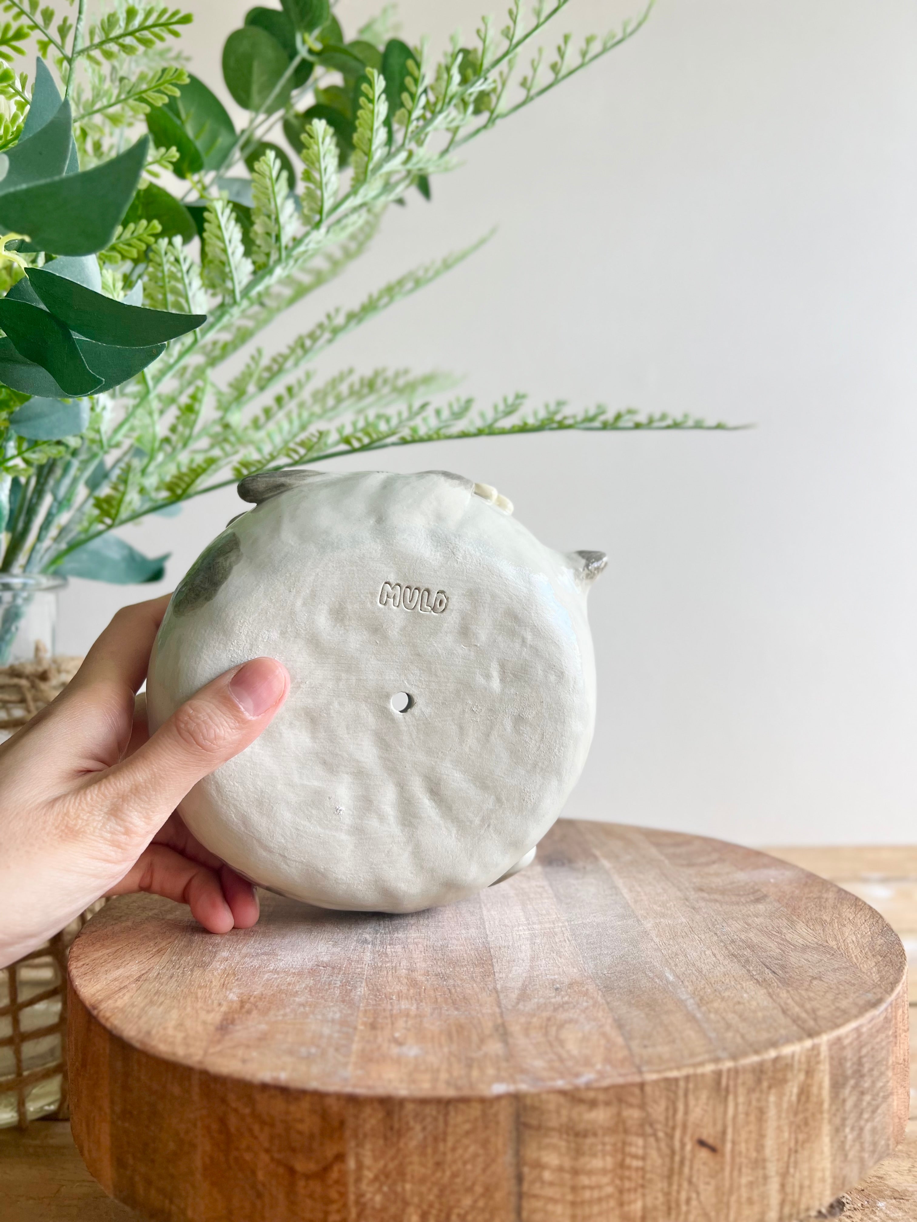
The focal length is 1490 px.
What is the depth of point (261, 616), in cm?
41.3
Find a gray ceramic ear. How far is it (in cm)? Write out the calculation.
Pixel: (273, 483)
Opposite edges: (237, 491), (323, 472)
Size in pixels = sqrt((323 - 237)**2 + (491 - 472)**2) = 88 px
Actual size ~ 2.6 cm
Distance = focal length * actual size / size in pixels = 1490 * 2.6 / 88 = 44.0 cm
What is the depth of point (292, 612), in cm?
41.3
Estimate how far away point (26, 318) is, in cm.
36.9
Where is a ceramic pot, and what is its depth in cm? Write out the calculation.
Pixel: (387, 687)
Opposite edges: (364, 474), (408, 910)
Size in pixels = sqrt((408 - 364)**2 + (910 - 474)**2) = 438 px
Actual size ~ 12.3 cm
Distance = focal length * actual size / size in pixels = 1490 * 12.3 / 438 = 41.8 cm
